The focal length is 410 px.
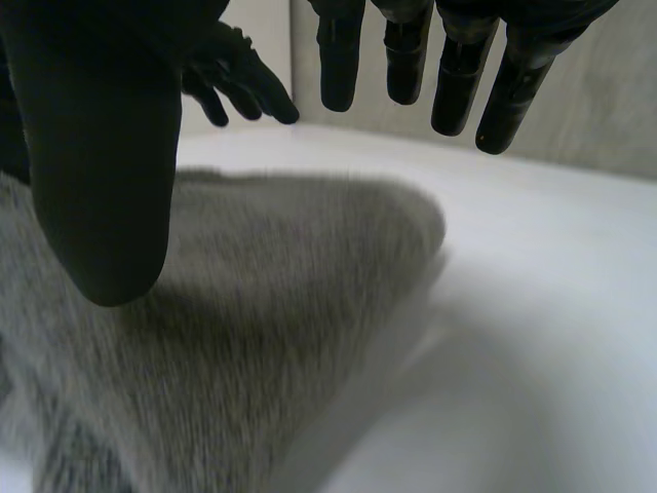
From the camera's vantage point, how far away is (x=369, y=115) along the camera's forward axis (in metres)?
0.78

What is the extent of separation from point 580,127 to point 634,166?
0.08 m

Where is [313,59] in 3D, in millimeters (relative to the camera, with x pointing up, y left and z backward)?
(384, 23, -842)

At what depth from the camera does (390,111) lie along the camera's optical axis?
0.74 meters

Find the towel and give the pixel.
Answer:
(245, 307)

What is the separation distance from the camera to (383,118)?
75.6 centimetres

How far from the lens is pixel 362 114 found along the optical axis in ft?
2.58

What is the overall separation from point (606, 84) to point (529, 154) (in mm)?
123

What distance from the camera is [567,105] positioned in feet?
1.76

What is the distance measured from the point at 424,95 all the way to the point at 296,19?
358 millimetres

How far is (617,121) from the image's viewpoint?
1.647ft

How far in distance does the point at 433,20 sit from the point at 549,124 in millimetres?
246

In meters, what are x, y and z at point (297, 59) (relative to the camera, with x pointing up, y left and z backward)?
(0.400, 0.060, -0.875)

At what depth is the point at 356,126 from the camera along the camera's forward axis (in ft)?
2.65

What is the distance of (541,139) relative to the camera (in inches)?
22.45
